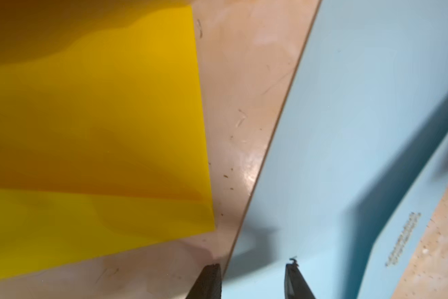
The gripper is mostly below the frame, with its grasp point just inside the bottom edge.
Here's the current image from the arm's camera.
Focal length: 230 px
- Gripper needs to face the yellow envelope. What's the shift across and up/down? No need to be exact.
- Jog 6 cm left and 5 cm up.
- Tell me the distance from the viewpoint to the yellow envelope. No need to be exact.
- The depth is 7 cm.
